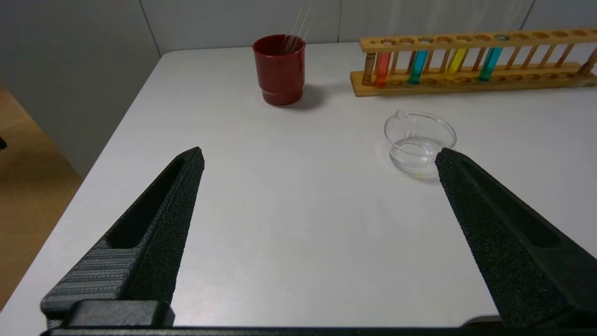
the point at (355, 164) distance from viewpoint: 40 centimeters
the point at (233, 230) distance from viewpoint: 34 centimeters
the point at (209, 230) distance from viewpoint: 34 centimeters
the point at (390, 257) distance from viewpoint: 31 centimeters
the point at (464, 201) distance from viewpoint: 10 centimeters
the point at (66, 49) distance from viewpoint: 68 centimeters
